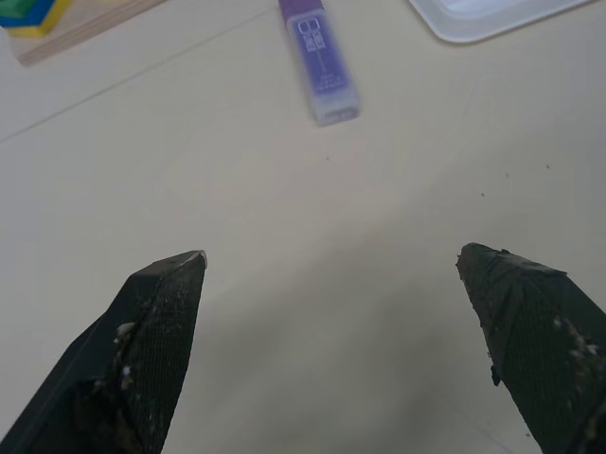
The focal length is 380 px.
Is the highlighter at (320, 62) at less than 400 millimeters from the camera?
Yes

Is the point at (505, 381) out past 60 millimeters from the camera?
Yes

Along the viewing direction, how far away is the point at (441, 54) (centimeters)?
21.5 centimeters

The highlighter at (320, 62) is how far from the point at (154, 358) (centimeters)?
18.8 centimeters

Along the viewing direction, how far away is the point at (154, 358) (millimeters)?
68 millimeters

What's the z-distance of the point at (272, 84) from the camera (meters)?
0.230 meters

